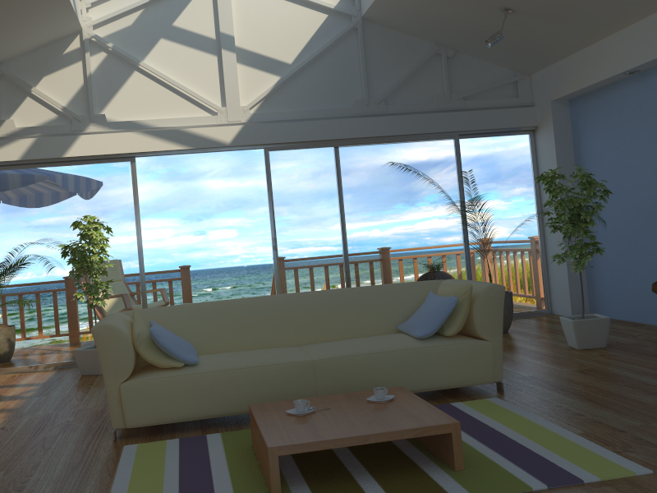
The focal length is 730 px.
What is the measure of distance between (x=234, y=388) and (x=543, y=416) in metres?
1.64

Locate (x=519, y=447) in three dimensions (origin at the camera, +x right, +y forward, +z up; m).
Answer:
(0.84, 3.30, -0.89)

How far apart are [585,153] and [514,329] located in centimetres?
191

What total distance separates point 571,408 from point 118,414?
2.44 m

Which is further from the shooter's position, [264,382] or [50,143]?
[50,143]

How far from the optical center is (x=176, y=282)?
1352 cm

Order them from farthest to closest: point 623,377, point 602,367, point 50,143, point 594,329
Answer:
1. point 50,143
2. point 594,329
3. point 602,367
4. point 623,377

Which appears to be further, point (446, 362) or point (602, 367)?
point (602, 367)

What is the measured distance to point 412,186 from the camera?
24.9ft

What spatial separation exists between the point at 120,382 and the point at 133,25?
4.31 meters

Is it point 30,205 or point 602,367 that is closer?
point 602,367

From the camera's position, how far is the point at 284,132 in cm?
724

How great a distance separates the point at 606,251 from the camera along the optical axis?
23.5 ft

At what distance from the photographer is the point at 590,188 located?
18.5ft

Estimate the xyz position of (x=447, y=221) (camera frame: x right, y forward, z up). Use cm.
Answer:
(124, 765, 26)

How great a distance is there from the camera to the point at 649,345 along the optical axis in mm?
5598

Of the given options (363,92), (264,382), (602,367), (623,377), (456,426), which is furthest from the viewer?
(363,92)

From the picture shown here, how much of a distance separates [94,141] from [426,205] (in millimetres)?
3392

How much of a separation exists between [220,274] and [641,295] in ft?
28.0

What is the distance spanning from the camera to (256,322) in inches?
188

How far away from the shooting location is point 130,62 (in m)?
7.04

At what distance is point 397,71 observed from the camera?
7584 millimetres

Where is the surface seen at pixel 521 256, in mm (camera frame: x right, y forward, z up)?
(2054, 7869, -106)
